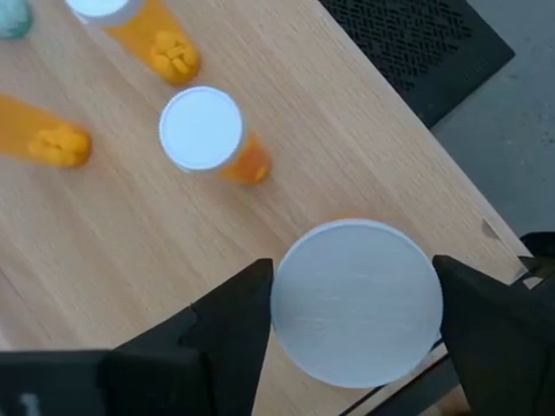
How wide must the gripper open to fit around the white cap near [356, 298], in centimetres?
4.3 cm
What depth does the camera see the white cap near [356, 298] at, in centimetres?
That's 9.4 cm.
